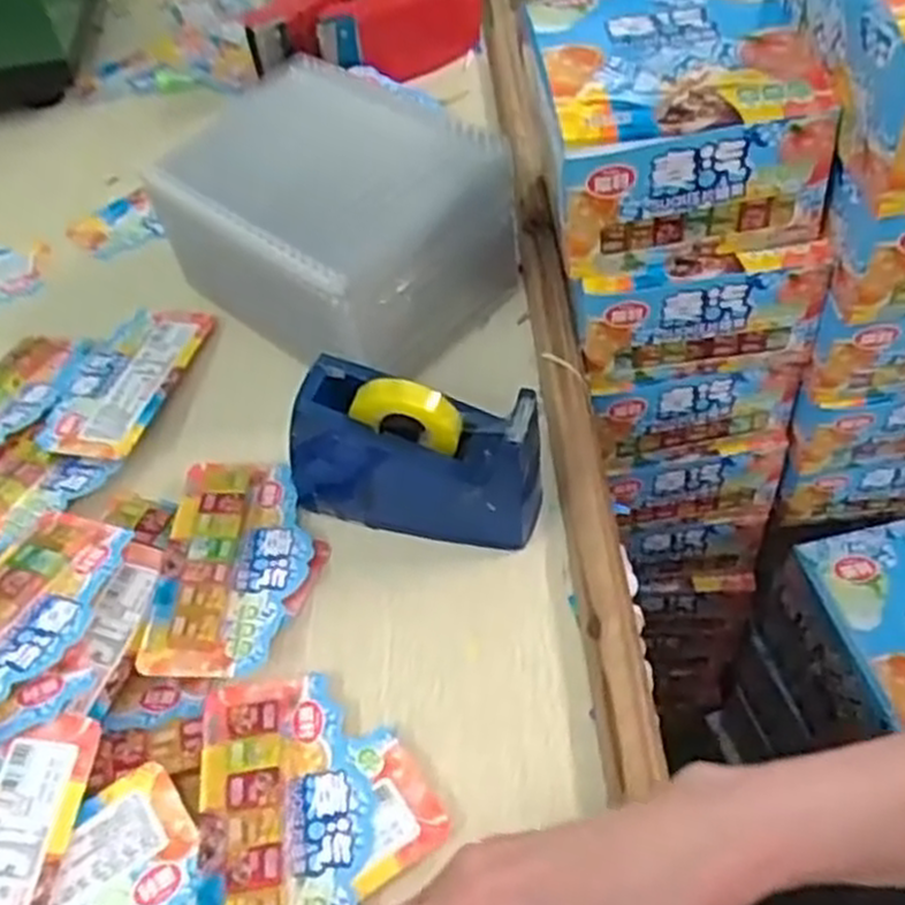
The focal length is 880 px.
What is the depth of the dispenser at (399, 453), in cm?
48.3
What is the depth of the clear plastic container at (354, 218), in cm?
58.5
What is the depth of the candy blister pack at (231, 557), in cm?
48.6
